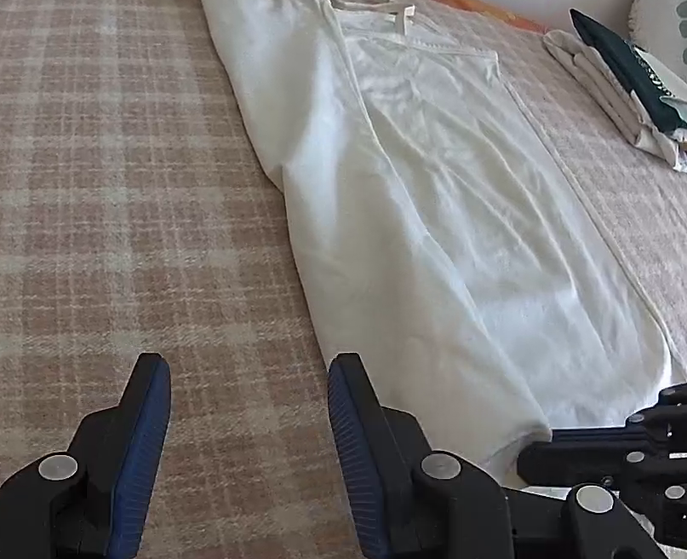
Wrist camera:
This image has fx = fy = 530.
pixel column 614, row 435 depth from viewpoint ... 178 millimetres
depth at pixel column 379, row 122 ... 338 millimetres
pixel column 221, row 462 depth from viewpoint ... 183 millimetres
